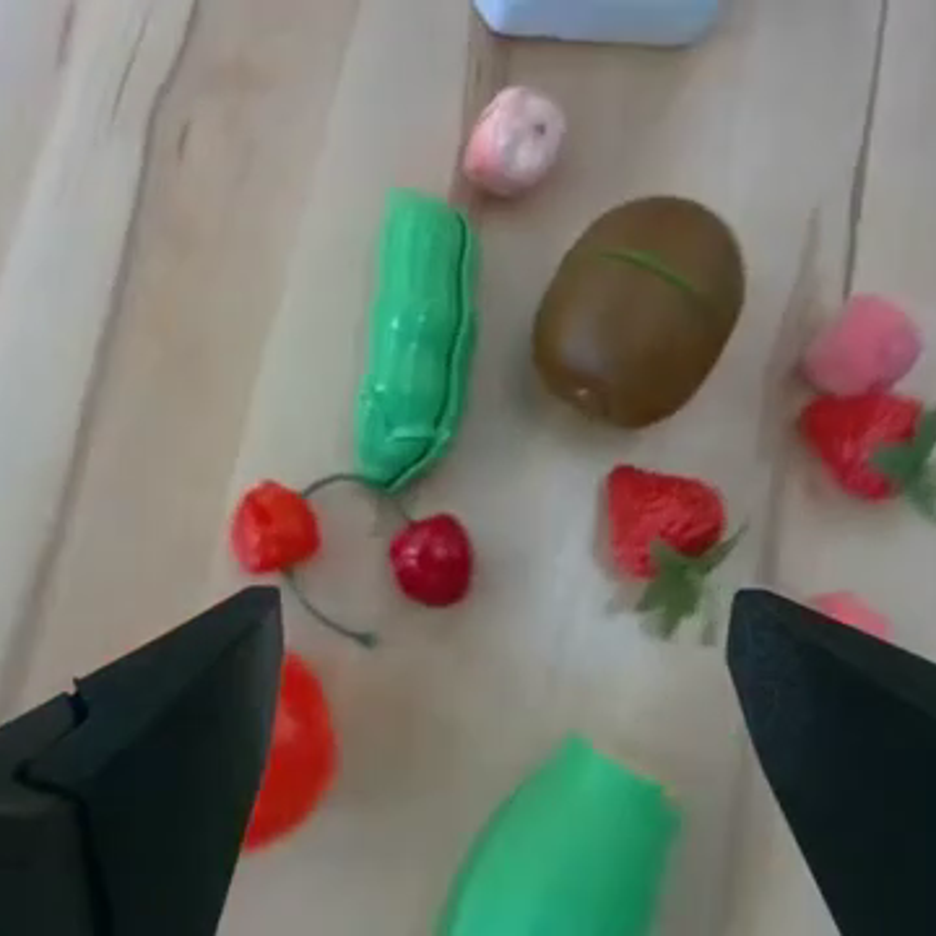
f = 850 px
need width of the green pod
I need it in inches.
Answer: Around 1.2 inches, I'd say.
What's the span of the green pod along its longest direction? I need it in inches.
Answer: Estimated 3.4 inches.
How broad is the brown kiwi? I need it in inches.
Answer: 1.9 inches
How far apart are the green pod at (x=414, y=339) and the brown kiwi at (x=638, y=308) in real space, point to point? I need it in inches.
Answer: Close to 2.4 inches.
